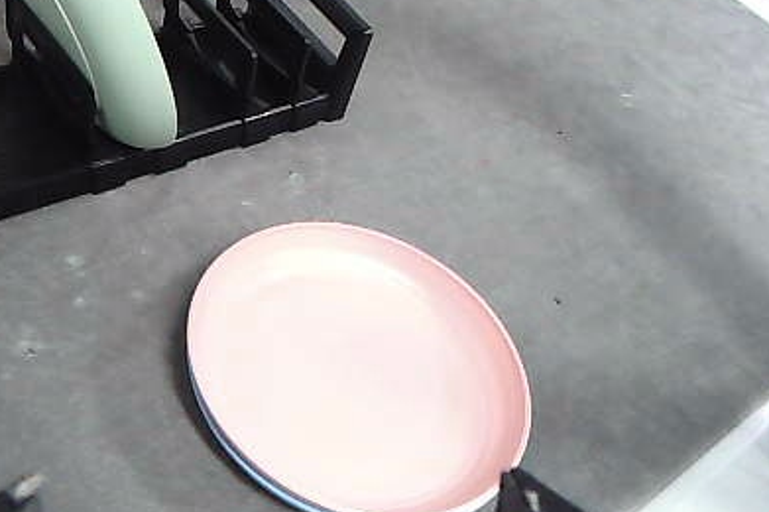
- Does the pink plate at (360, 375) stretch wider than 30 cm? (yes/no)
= No
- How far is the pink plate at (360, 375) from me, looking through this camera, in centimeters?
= 52.5
